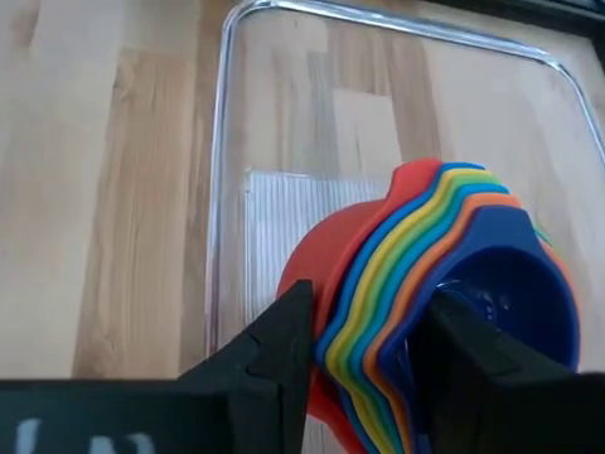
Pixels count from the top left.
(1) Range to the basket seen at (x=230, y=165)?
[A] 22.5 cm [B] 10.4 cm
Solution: [A]
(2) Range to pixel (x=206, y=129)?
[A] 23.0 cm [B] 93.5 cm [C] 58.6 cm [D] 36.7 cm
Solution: [A]
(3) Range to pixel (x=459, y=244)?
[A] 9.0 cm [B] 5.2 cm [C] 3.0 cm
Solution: [A]
